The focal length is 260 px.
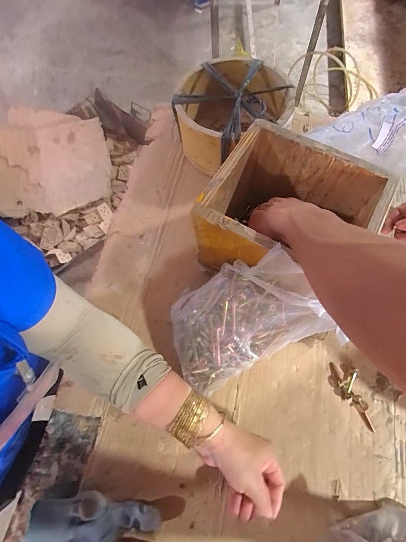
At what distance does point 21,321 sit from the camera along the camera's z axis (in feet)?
0.850

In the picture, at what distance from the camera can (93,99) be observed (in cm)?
150.0

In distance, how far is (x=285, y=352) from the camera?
419mm

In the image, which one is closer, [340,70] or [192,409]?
[192,409]

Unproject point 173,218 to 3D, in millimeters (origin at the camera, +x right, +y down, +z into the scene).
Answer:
(-55, -104, 509)

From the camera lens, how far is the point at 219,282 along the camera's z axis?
0.359m

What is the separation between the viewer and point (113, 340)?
0.320 m

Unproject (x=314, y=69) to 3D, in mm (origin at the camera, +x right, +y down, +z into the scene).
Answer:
(837, -1503, 1823)

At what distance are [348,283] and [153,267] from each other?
368 mm

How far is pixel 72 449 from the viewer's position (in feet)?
1.320

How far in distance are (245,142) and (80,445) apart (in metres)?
0.491

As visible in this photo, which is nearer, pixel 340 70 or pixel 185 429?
pixel 185 429

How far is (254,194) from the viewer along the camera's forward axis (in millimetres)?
472

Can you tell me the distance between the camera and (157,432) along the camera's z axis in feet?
1.293

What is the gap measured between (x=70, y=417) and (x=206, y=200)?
14.95 inches

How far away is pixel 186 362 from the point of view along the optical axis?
373mm

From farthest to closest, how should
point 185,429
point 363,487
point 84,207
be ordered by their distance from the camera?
point 84,207 → point 363,487 → point 185,429

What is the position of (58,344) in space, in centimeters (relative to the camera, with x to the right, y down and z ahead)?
(-16.1, 8.1, 30.9)

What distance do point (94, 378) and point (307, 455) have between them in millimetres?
313

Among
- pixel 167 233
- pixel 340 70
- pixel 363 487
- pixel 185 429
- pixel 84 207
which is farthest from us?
pixel 340 70

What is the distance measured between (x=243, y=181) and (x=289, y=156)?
10.3cm

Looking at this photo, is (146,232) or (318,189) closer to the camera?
(318,189)

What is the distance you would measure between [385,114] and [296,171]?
179 millimetres
